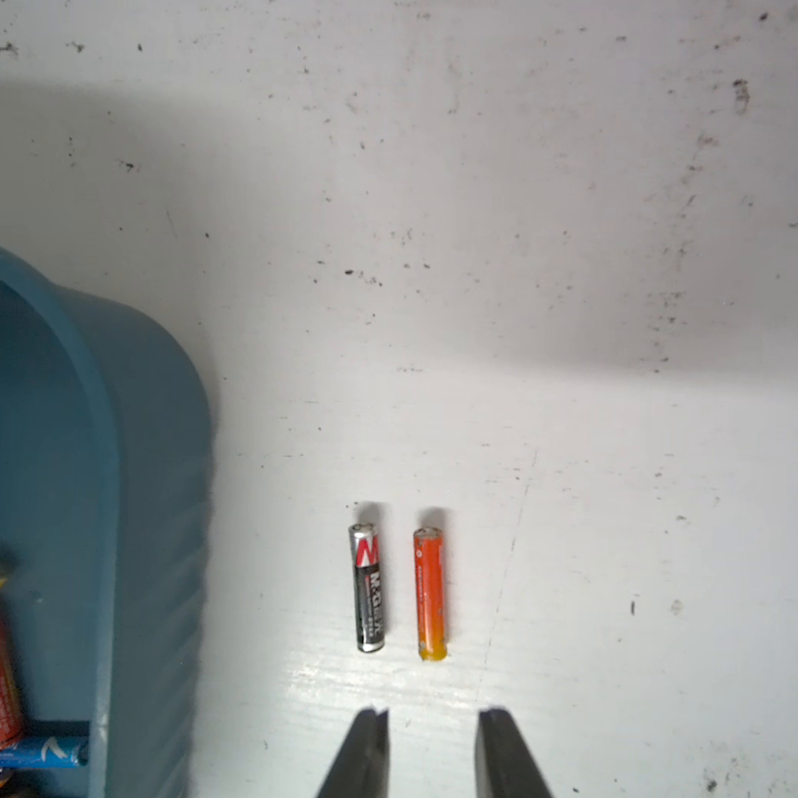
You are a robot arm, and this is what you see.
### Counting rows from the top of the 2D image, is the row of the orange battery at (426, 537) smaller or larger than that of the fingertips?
smaller

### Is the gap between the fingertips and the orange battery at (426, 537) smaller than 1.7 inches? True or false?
false

